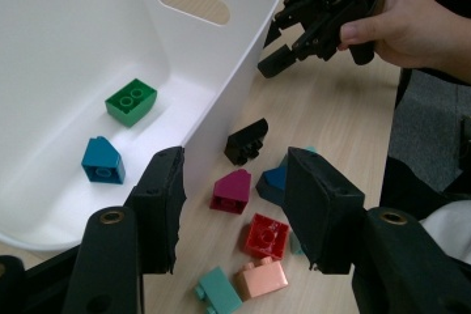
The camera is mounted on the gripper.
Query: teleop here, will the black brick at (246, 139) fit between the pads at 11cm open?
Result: yes
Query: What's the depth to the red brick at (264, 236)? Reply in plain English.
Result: Around 25.1cm.
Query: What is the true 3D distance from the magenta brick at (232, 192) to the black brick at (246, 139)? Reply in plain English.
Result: approx 6.2cm
